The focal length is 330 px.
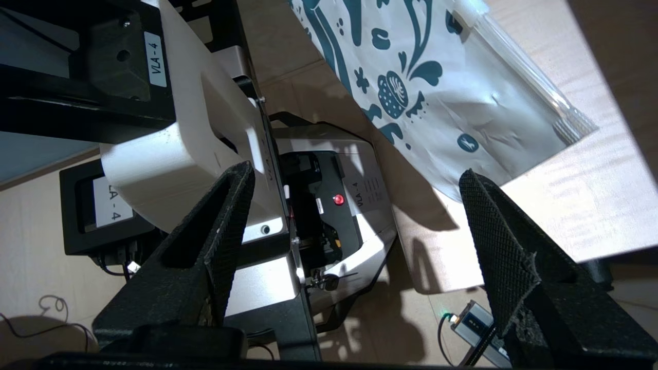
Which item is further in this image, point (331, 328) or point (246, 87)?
point (331, 328)

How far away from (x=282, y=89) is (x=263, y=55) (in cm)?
17.2

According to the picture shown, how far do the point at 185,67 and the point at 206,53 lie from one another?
0.231 feet

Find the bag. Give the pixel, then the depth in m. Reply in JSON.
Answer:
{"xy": [452, 97], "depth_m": 0.152}

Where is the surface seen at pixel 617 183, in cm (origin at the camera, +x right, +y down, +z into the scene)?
(23.9, -0.2, 27.4)

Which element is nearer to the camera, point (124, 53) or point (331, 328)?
point (124, 53)

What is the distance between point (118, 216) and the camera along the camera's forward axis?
42.2 cm

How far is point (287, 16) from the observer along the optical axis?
126.5 centimetres

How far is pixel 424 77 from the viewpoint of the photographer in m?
0.161

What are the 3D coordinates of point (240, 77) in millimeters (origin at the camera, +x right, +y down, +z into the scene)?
(-128, -152, 465)

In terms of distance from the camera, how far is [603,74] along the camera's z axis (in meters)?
0.293

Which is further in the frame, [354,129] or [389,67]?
[354,129]

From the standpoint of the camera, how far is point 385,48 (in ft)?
0.576

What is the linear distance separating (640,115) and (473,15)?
0.259m

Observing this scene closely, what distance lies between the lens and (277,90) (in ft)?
3.949

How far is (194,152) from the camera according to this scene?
0.223m

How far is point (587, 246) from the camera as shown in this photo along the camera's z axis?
0.883ft

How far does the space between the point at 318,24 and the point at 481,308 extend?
959mm
